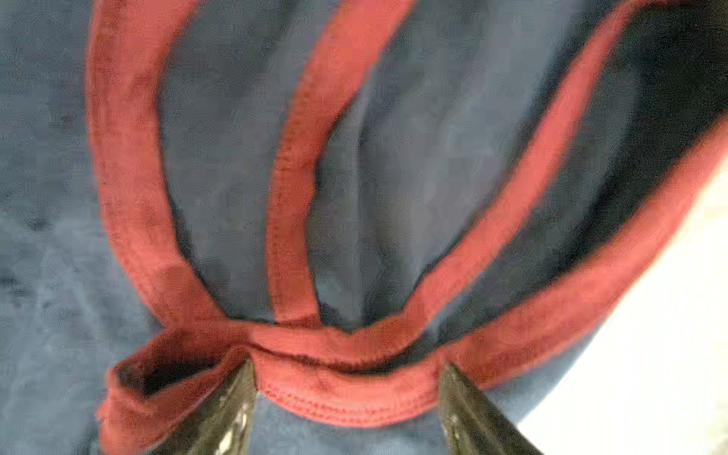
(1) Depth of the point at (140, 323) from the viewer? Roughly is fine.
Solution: About 9 centimetres.
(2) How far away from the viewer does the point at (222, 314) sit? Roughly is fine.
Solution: Its depth is about 10 centimetres.
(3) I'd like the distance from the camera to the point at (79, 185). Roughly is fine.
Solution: The depth is 8 centimetres.
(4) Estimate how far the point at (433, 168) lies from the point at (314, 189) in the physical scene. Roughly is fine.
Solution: ~4 centimetres
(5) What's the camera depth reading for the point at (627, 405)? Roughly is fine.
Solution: It's roughly 14 centimetres from the lens.
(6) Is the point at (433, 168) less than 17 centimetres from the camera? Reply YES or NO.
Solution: YES.
